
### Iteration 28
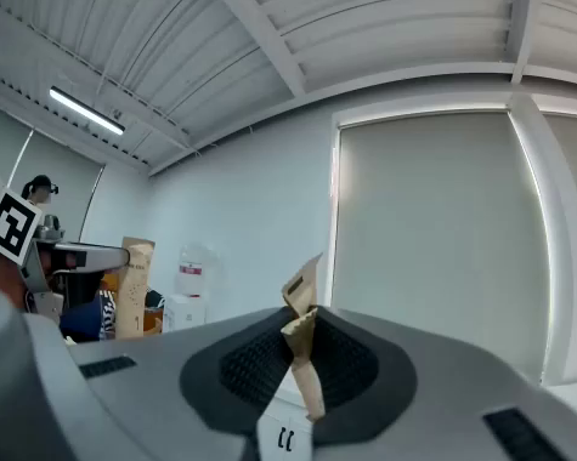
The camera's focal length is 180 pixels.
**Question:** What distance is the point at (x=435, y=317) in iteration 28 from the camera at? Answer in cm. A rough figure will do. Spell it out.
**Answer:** ninety-one centimetres

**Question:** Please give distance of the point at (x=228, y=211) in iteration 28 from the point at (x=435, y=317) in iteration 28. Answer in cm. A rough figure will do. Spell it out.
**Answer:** one hundred ninety-six centimetres


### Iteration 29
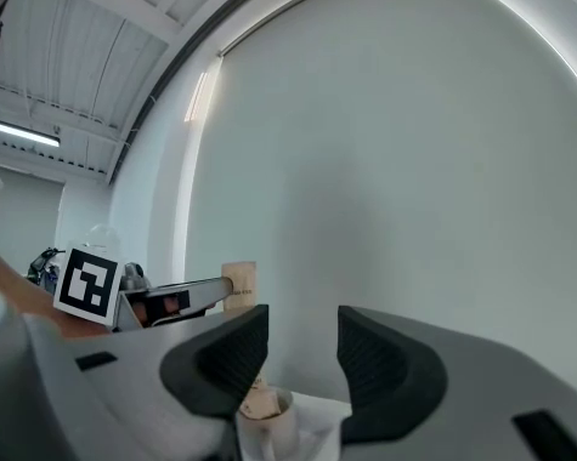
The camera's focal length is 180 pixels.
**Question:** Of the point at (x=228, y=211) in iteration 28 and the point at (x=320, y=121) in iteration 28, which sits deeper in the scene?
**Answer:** the point at (x=228, y=211) in iteration 28

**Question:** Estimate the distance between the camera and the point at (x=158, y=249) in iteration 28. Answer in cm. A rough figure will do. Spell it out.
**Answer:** two hundred sixty-five centimetres

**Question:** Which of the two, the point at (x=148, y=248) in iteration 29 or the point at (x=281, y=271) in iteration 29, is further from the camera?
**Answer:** the point at (x=148, y=248) in iteration 29

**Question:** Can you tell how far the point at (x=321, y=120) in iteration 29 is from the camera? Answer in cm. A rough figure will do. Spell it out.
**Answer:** forty-eight centimetres

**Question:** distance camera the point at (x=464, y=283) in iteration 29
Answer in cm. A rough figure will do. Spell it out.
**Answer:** twenty-six centimetres

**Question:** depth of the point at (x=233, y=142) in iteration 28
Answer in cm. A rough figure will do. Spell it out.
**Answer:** two hundred fifteen centimetres

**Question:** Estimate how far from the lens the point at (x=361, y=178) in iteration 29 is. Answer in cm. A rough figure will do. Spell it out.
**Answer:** forty centimetres

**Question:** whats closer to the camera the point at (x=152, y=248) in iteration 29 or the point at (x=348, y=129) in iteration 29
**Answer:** the point at (x=348, y=129) in iteration 29

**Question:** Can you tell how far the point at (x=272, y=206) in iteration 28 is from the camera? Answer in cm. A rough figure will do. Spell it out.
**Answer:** one hundred fifty-eight centimetres

